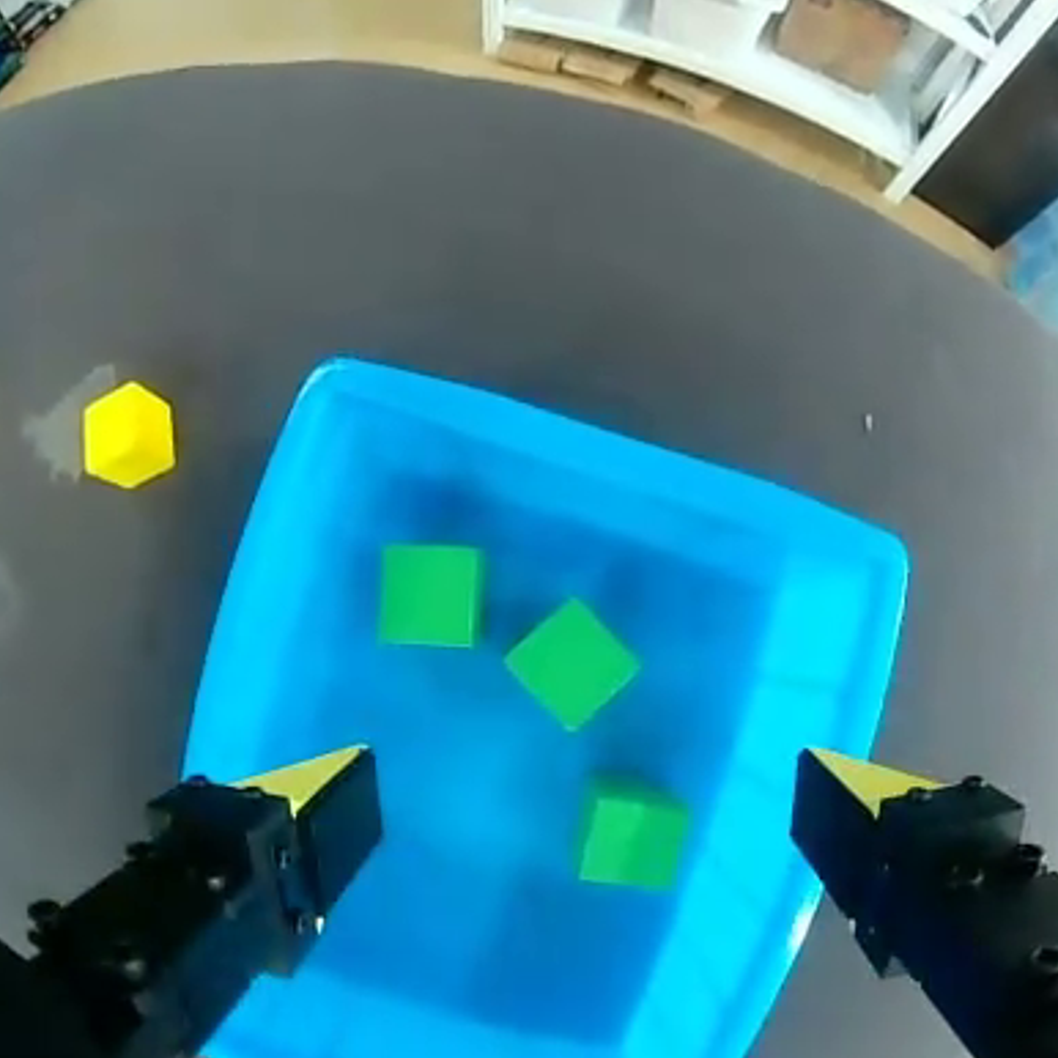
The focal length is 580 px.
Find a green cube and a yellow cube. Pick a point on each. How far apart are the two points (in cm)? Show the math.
Green cube: at (568, 661), depth: about 16.3 cm
Yellow cube: at (130, 428), depth: about 16.2 cm
Offset across the image: about 19.0 cm
Depth offset = 16.3 - 16.2 = 0.1 cm
Total distance = sqrt(offset across the image^2 + depth offset^2) = sqrt(19.0^2 + 0.1^2) = 19.0 cm
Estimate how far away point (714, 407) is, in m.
0.218
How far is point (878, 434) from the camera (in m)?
0.226
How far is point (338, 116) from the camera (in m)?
0.219
